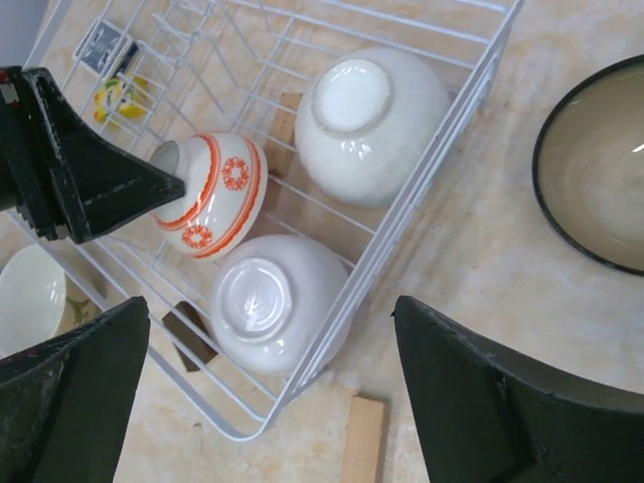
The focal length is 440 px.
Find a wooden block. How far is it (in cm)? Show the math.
Position in the image: (369, 415)
Edge pixels: (346, 438), (385, 442)
Size in the image = √((385 - 346)² + (442 - 438)²) = 39 px
True size ≈ 2.7 cm
Distance from the camera = focal length × true size / size in the image = 440 × 2.7 / 39 = 30.5 cm
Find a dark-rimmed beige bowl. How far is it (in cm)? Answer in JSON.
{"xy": [622, 155], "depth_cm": 27.3}
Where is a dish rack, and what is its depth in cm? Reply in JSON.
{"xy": [233, 54], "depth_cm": 46.0}
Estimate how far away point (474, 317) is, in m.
0.305
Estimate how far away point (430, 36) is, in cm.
36.3
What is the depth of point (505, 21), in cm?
22.3
